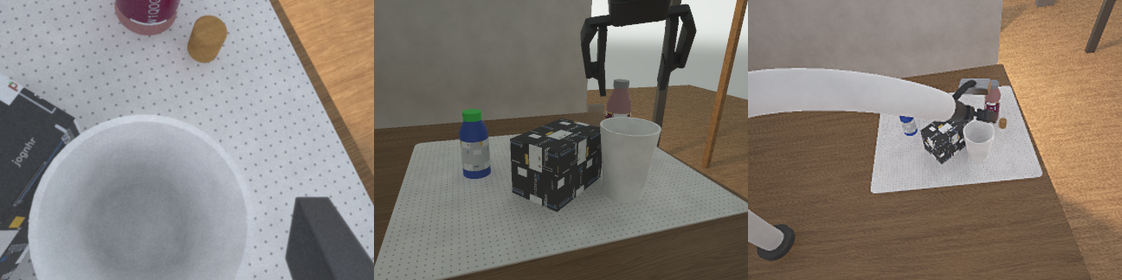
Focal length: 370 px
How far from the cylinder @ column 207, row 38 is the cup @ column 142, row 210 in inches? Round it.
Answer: 5 inches.
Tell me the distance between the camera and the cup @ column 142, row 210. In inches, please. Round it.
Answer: 10 inches.
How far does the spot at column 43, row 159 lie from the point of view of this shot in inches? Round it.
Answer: 6 inches.
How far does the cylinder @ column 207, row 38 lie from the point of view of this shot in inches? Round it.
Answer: 10 inches.
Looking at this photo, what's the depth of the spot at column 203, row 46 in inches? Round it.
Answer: 10 inches.
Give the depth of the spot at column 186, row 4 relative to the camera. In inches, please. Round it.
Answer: 12 inches.
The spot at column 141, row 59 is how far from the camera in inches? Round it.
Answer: 11 inches.
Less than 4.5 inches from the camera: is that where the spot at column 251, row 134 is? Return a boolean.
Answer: False
